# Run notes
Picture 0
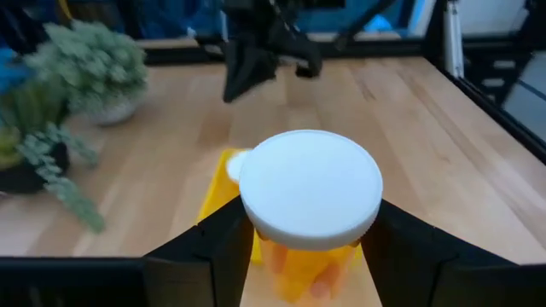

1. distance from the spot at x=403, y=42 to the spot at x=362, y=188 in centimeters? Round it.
69 centimetres.
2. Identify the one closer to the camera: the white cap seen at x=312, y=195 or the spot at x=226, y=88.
The white cap seen at x=312, y=195.
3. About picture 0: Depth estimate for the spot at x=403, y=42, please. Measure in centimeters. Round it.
65 centimetres.
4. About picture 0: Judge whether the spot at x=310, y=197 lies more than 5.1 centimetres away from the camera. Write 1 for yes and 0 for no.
1
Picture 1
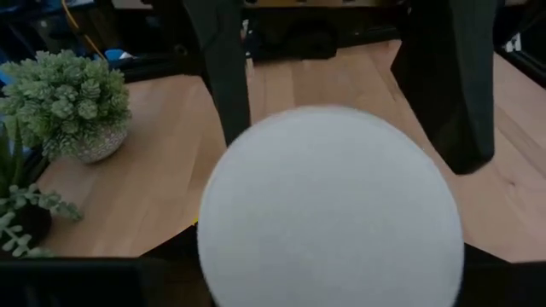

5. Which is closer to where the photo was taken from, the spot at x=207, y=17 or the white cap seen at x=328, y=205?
The white cap seen at x=328, y=205.
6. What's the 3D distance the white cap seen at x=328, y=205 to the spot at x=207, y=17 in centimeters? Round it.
7 centimetres.
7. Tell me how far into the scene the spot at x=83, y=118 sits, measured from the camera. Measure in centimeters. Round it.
33 centimetres.
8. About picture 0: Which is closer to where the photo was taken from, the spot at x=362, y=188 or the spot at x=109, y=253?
The spot at x=362, y=188.
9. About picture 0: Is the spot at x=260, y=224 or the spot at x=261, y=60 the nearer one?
The spot at x=260, y=224.
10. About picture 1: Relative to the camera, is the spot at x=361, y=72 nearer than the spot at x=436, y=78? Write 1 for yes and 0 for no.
0
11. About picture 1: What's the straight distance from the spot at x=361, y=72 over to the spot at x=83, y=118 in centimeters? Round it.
41 centimetres.
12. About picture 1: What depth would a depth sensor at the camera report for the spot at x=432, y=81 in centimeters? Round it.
10 centimetres.
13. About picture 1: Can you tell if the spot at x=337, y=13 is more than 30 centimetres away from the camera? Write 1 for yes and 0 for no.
0
